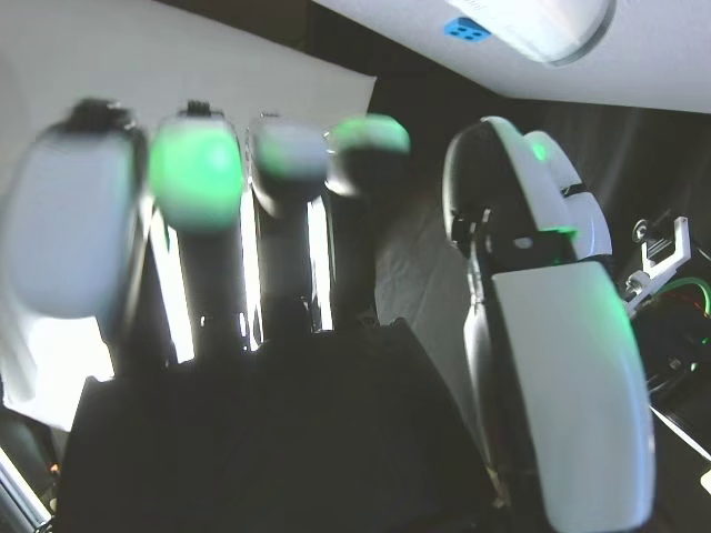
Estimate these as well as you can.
**Distance from camera to the spot at [104, 74]: does it exceed 20 centimetres? Yes or no?**
yes

**distance camera the spot at [651, 167]
Report lengths in cm. Just the number.**
53.1

**closest to cam between the spot at [47, 64] and the spot at [423, 181]?**
spot at [47, 64]

**Say how far the spot at [644, 134] is from the spot at [47, 64]. Report lengths in cm. Just the number.**
81.6

**Where along the depth axis is the spot at [607, 172], counting from the camera? Report lengths in cm. Just the number.**
56.4

